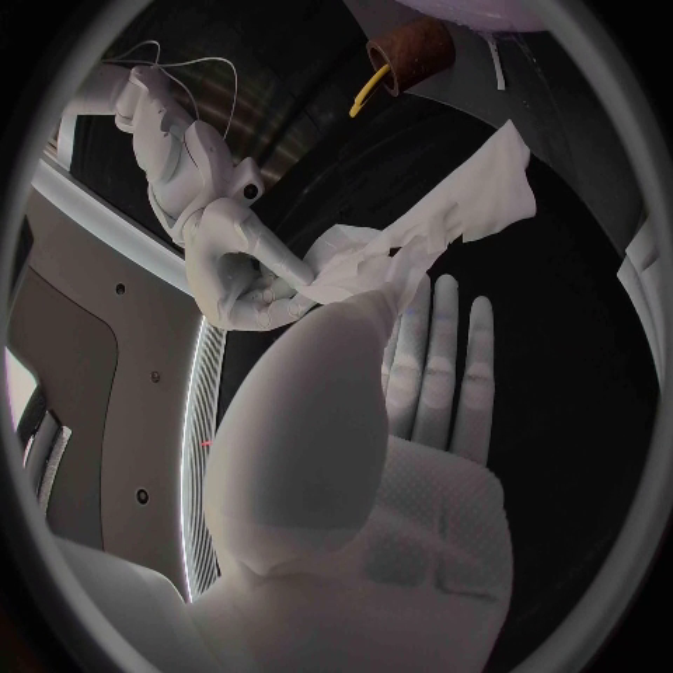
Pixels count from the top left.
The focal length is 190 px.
1. Which of the spot at <187, 391> and the spot at <175, 429> is the camera farther from?
spot at <187, 391>
2. Depth to the spot at <184, 370>, please. (in mm)
1056
3. Find the distance between the spot at <232, 341> and the camera. (in mm)
1298
4. distance camera the spot at <174, 269>
(in mm)
1111
